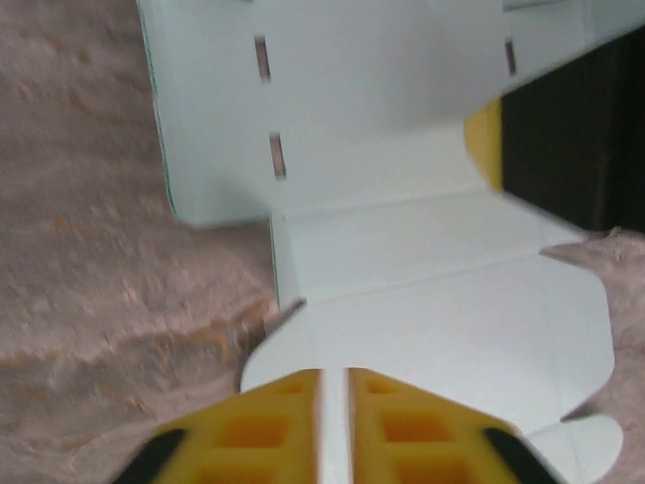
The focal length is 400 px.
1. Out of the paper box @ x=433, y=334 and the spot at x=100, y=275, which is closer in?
Going with the spot at x=100, y=275.
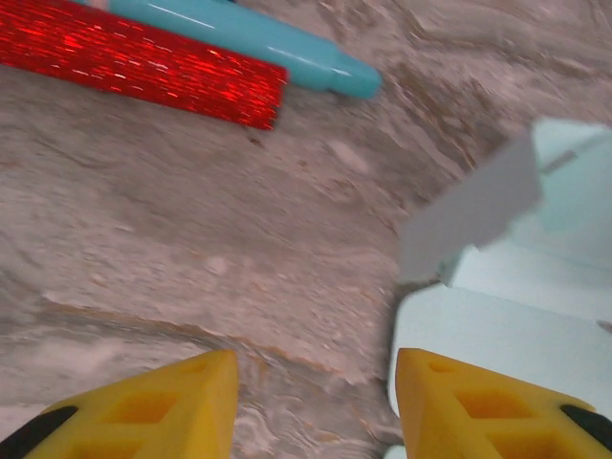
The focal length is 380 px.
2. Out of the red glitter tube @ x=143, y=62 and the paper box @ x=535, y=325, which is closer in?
Going with the red glitter tube.
